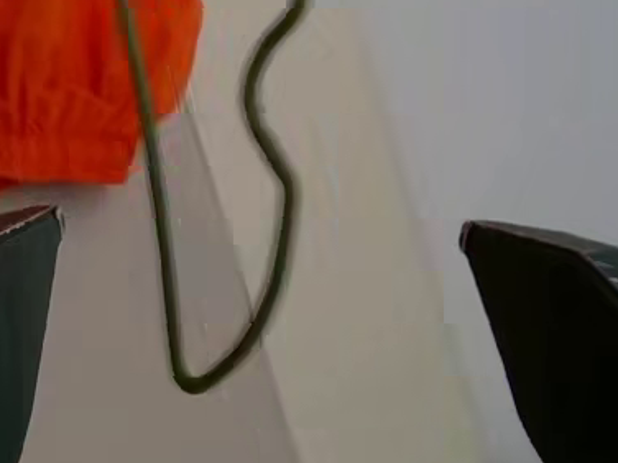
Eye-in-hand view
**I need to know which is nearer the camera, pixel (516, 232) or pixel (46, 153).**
pixel (516, 232)

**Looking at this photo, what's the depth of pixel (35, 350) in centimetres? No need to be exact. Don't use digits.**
nine centimetres

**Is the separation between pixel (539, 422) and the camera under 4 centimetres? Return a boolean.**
false

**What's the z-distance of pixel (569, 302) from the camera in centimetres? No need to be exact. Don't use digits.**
eight centimetres

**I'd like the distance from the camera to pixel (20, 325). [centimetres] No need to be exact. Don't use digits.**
eight centimetres

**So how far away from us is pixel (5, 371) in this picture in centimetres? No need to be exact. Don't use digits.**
seven centimetres

